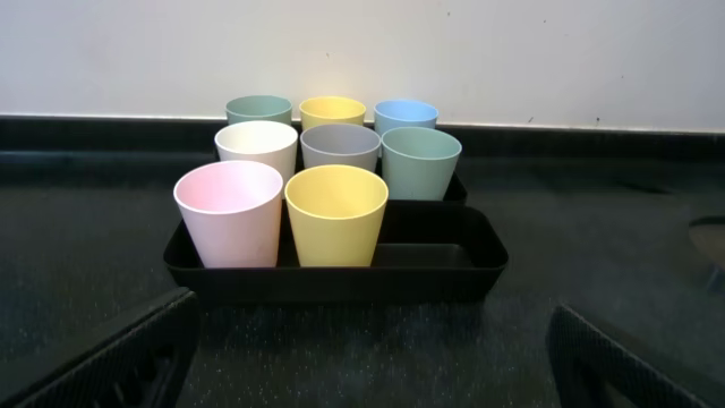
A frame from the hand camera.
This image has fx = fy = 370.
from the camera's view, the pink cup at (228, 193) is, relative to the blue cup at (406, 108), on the left.
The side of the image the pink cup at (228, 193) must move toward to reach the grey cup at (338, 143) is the right.
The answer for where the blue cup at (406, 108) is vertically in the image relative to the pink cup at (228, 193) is up.
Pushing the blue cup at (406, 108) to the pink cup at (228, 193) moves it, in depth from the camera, closer
